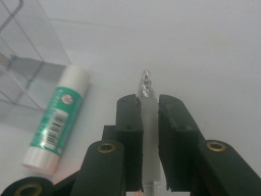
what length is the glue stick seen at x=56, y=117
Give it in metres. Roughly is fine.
In real life, the glue stick seen at x=56, y=117 is about 0.10m long.
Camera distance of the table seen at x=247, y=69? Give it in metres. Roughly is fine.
Along the camera's viewing axis, the table seen at x=247, y=69 is 0.21m out.
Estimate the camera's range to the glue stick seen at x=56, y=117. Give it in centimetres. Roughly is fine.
The depth of the glue stick seen at x=56, y=117 is 18cm.
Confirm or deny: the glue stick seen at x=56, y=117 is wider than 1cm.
yes
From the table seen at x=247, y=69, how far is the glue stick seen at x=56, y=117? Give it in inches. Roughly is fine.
In the real scene, the table seen at x=247, y=69 and the glue stick seen at x=56, y=117 are separated by 7in, point to point.
